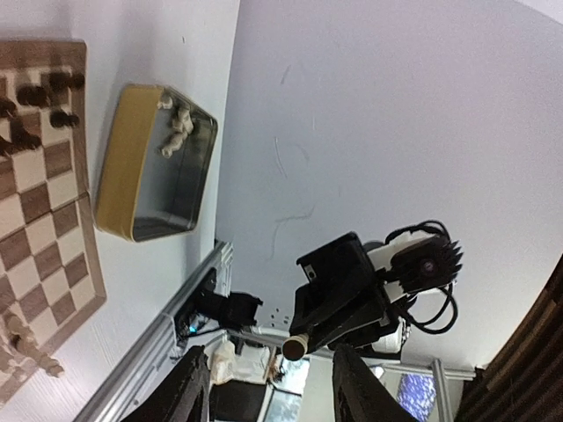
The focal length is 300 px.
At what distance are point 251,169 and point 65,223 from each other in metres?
0.496

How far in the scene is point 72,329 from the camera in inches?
10.07

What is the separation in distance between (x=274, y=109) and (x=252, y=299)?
1.360ft

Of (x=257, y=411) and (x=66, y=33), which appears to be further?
(x=257, y=411)

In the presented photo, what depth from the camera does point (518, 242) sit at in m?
0.593

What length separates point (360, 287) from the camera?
225 millimetres

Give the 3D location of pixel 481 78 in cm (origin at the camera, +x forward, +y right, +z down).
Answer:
(49.5, 44.6, -27.3)

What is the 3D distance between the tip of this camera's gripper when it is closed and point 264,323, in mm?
846

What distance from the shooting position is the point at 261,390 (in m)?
2.079

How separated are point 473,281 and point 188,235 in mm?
725

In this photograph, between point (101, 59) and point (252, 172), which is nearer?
point (101, 59)

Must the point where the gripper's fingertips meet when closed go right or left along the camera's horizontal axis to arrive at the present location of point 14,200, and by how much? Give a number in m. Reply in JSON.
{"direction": "left", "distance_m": 0.198}

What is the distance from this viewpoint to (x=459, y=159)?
571mm

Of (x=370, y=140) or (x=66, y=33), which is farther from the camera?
(x=370, y=140)

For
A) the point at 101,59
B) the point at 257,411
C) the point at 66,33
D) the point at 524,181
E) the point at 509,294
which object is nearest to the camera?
the point at 66,33

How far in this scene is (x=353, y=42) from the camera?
539 mm

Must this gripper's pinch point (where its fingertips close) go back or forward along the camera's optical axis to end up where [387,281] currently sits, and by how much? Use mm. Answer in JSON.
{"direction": "forward", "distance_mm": 156}

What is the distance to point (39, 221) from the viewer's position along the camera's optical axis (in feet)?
0.654

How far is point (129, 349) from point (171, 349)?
149 millimetres

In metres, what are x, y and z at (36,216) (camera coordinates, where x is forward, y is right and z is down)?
(0.196, -0.197, 0.009)

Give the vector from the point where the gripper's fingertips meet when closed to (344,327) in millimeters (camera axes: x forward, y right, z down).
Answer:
(111, 52, 36)

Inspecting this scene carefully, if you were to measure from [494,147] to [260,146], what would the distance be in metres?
0.541

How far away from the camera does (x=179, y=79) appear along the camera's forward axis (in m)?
0.408

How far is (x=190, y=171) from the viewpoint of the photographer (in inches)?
18.74

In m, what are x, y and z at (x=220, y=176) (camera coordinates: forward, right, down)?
(0.722, -0.129, -0.073)

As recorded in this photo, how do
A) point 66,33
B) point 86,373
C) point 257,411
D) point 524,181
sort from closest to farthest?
point 66,33
point 86,373
point 524,181
point 257,411

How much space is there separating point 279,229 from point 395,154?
331mm
